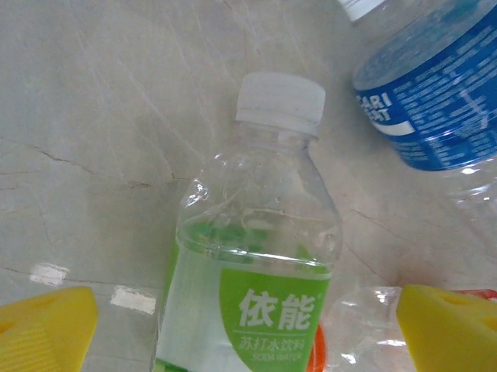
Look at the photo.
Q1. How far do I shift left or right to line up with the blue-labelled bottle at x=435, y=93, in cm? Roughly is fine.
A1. 6 cm right.

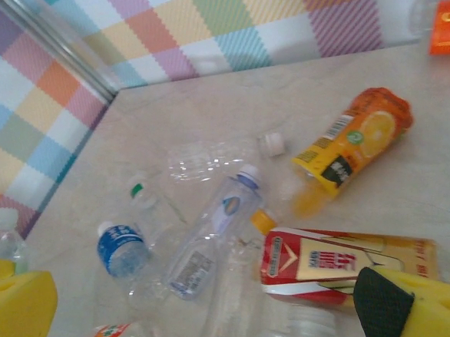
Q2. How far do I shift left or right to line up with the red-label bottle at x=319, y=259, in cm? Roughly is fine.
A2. 10 cm right.

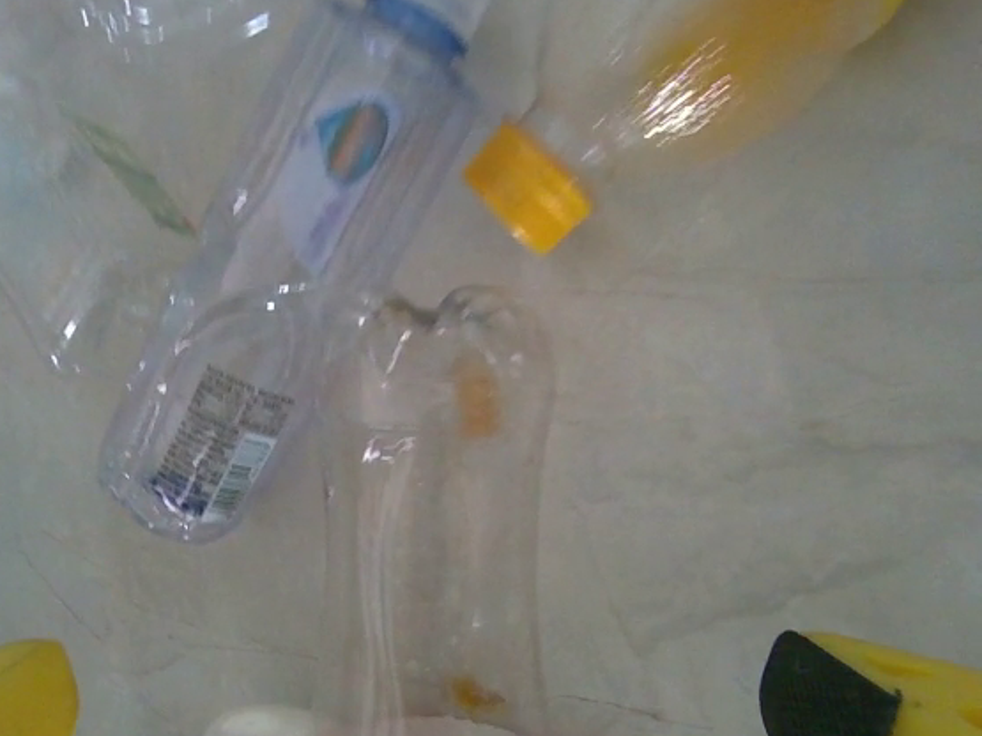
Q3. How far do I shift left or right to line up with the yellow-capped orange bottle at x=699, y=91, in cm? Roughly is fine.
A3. 6 cm right.

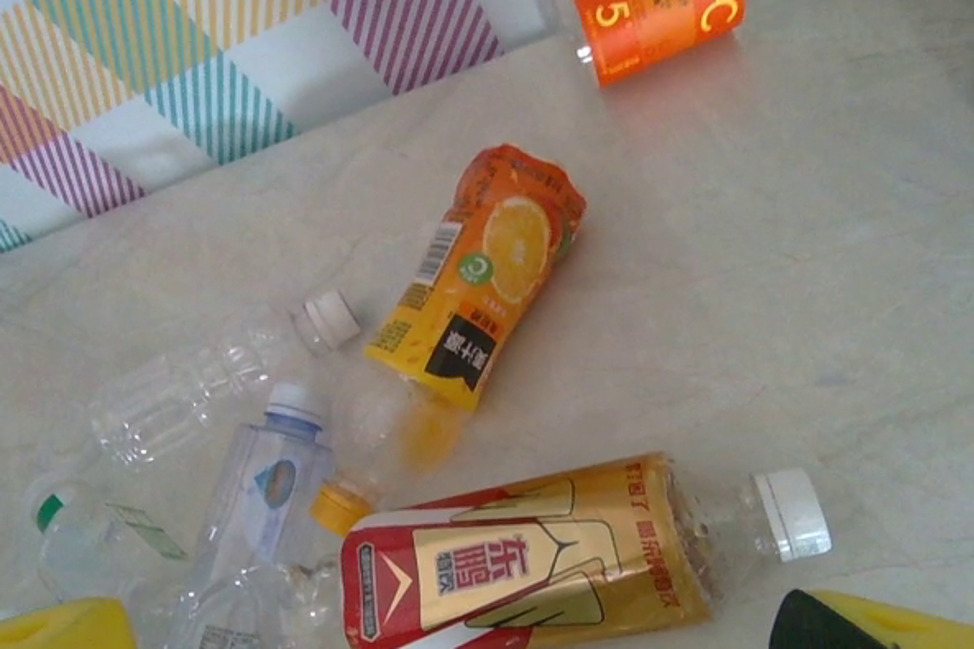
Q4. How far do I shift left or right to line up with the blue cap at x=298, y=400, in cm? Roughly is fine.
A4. 8 cm left.

